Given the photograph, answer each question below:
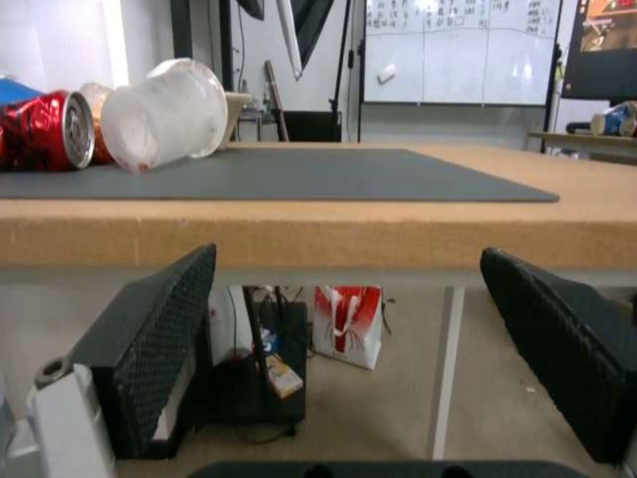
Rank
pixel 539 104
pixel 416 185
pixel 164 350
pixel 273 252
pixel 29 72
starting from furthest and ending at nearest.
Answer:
pixel 539 104 > pixel 29 72 > pixel 416 185 > pixel 273 252 > pixel 164 350

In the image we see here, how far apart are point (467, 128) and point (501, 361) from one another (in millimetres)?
1907

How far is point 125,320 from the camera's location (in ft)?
0.25

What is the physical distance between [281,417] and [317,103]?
2.19 m

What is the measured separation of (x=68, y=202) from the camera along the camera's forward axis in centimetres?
19.9

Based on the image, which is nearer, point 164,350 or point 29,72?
point 164,350

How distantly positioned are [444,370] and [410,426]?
39.3 centimetres

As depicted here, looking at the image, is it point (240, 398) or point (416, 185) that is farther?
point (240, 398)

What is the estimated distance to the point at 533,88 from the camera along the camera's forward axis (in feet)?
8.29

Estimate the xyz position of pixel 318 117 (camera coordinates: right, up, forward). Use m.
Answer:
(-0.006, 0.800, 2.774)

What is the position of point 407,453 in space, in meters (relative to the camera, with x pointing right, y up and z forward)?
(0.290, -0.521, 1.060)

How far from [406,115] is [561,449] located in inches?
88.45

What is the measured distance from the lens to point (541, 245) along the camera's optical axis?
0.18 meters

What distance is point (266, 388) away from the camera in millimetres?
1152

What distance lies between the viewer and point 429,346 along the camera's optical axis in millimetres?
1574

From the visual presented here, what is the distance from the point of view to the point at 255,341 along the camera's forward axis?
3.576 feet

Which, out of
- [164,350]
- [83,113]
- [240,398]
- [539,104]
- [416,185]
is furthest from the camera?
[539,104]

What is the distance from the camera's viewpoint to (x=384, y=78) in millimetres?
2509

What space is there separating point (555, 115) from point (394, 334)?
6.751 ft

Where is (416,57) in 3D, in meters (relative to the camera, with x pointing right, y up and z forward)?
(0.746, 1.064, 2.478)

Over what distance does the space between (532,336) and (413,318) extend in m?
1.80

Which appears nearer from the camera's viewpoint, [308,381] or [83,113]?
[83,113]

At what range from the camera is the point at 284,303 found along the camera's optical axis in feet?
5.54
